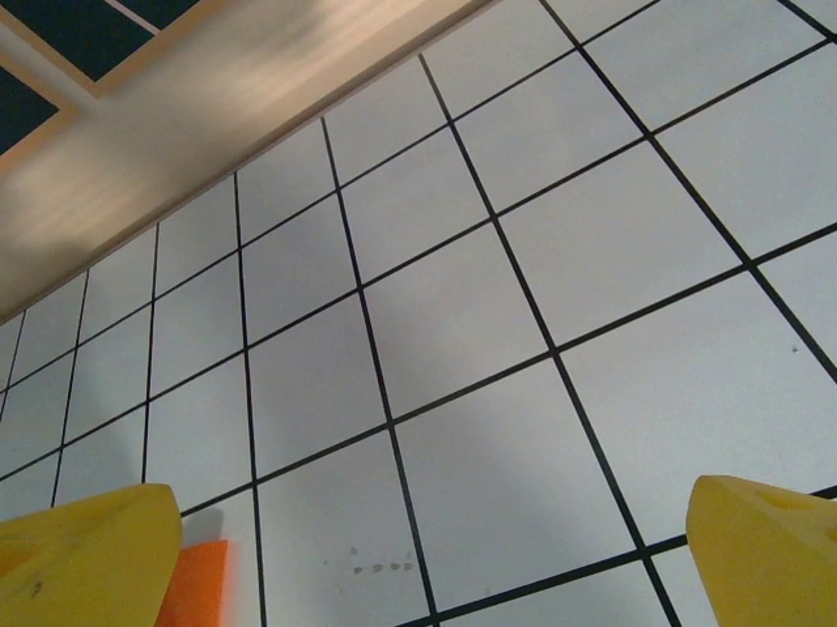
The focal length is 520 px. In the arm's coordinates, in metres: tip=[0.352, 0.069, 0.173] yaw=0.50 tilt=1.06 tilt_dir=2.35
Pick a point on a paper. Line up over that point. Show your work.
Paper: pixel (199, 581)
Where the gripper would land: (600, 572)
Gap right in the picture ≈ -0.233 m
Gap up in the picture ≈ 0.005 m
Picture right, in the arm's axes = (cos(yaw), sin(yaw)) = (cos(0.50), sin(0.50)) = (0.878, 0.479)
Picture up, in the arm's axes = (-sin(yaw), cos(yaw)) = (-0.479, 0.878)
Move = gap right × picture right + gap up × picture up = -0.233 × (0.878, 0.479) + 0.005 × (-0.479, 0.878) = (-0.207, -0.107) m
Target = tip + move = (0.352, 0.069) + (-0.207, -0.107) = (0.145, -0.038) m
Length of the move = √((-0.207)² + (-0.107)²) = 0.233 m
Lined up before the move (within 0.02 m)? 0.233 ≥ 0.02, so no
